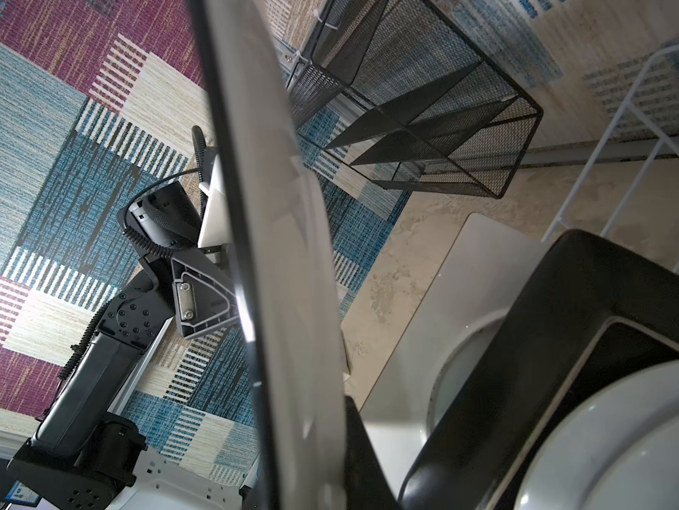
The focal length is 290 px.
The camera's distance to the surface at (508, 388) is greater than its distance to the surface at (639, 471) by 4 cm.
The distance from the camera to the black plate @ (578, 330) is 16 cm.
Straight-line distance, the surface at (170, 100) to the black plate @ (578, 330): 75 cm.
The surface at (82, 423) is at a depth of 31 cm.
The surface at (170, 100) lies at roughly 60 cm from the camera.
